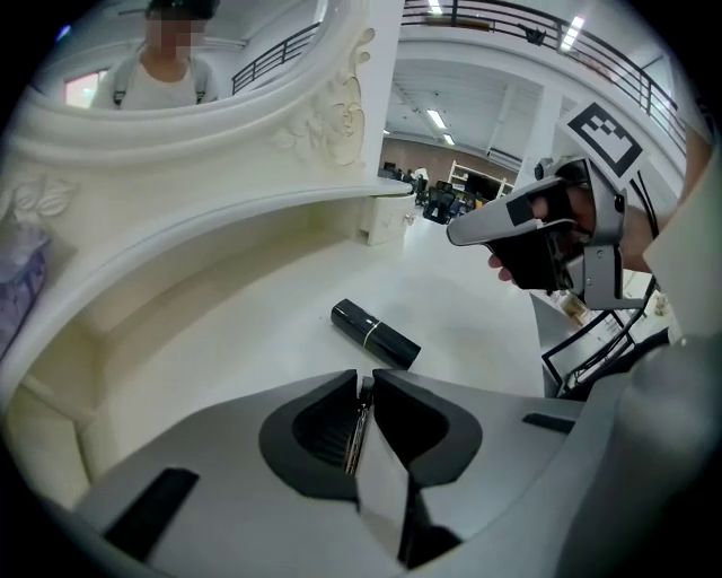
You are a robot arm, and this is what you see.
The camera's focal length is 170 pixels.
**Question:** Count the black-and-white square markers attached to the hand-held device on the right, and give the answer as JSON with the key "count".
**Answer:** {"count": 1}

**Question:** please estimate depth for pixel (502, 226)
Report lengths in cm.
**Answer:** It's roughly 10.4 centimetres from the lens.

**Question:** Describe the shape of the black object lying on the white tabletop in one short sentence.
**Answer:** It is long and narrow, like a straight stick or bar.

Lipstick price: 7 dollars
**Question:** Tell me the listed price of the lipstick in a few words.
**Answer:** 7 dollars

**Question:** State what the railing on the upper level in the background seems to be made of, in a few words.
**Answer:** Dark painted metal

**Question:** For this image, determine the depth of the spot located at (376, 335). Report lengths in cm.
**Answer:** 12.2 centimetres or so.

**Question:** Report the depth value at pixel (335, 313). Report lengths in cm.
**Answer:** It's roughly 13.5 centimetres from the lens.

